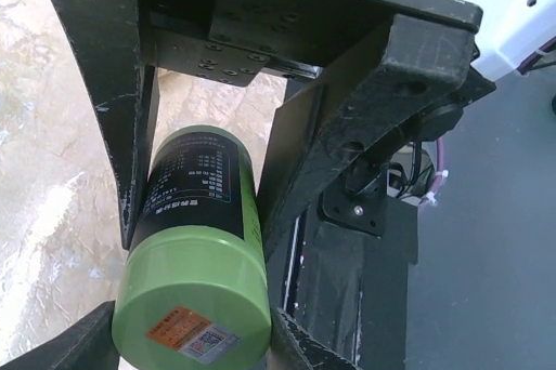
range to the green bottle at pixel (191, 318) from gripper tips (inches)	1.0
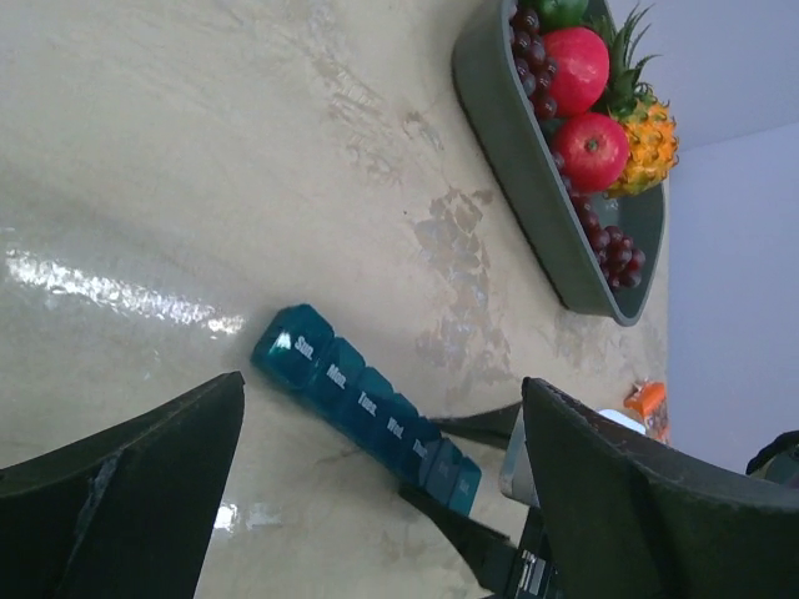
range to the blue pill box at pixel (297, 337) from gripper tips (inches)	4.5
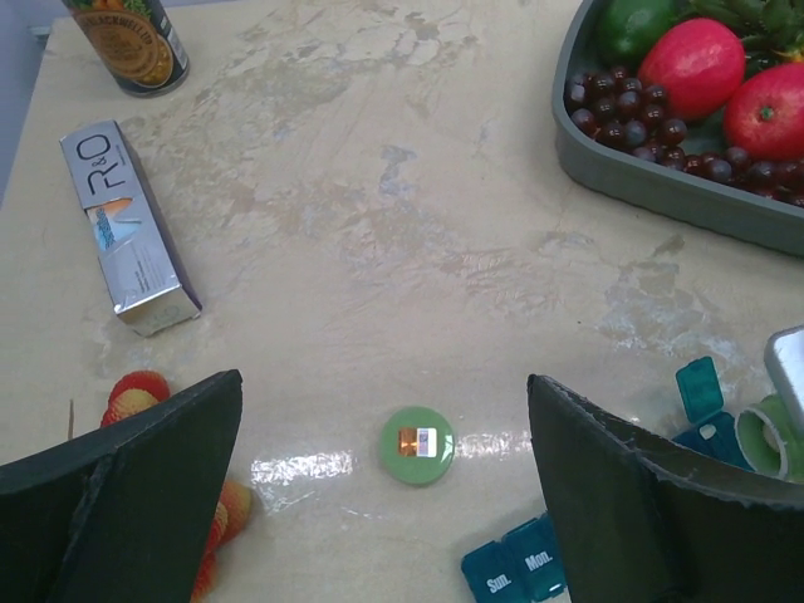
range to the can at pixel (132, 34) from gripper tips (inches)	17.5
